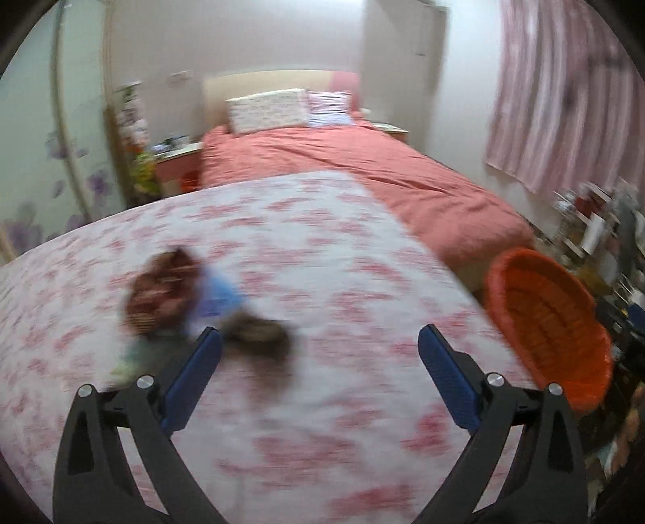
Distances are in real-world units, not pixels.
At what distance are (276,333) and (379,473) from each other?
12.4cm

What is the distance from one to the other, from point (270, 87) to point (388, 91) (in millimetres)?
1301

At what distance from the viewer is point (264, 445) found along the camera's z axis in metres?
0.125

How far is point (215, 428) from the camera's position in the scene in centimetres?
12.9

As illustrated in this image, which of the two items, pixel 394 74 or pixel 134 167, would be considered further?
pixel 394 74

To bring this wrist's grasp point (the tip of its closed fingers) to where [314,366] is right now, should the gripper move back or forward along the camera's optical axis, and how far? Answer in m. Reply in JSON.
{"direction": "forward", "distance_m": 0.042}

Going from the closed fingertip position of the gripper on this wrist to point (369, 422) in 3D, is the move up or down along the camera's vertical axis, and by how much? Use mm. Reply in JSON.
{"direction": "down", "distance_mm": 72}

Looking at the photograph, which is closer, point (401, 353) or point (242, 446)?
point (242, 446)

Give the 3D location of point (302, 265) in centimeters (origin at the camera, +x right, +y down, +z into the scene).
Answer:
(-2.1, 0.1, 25.5)

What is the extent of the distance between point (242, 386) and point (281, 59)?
2.395 metres

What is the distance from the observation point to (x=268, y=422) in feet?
0.452

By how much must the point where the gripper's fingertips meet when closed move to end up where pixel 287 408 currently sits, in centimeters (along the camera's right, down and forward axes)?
(-2.3, 6.3, 1.6)

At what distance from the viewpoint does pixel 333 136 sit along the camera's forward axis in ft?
5.396

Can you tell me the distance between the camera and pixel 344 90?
6.345 ft

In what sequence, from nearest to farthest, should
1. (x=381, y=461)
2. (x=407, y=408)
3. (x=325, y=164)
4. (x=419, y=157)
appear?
(x=381, y=461), (x=407, y=408), (x=325, y=164), (x=419, y=157)

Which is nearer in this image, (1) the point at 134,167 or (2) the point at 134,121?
(2) the point at 134,121

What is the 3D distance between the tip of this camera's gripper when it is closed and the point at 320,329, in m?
0.069

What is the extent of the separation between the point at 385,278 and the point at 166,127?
2.272m

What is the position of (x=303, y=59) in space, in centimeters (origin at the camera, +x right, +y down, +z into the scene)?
(-16.6, -184.3, 167.1)

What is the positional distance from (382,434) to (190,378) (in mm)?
131

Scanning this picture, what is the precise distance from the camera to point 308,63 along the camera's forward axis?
1.714 metres

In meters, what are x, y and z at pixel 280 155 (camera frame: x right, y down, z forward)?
(-0.234, -0.611, 1.301)

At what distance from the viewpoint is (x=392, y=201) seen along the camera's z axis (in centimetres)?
91.7

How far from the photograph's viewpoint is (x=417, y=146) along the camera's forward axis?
276.3cm

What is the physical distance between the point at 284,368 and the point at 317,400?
0.035 metres

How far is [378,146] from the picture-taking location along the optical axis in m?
1.515

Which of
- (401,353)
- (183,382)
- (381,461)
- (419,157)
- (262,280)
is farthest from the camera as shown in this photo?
(419,157)
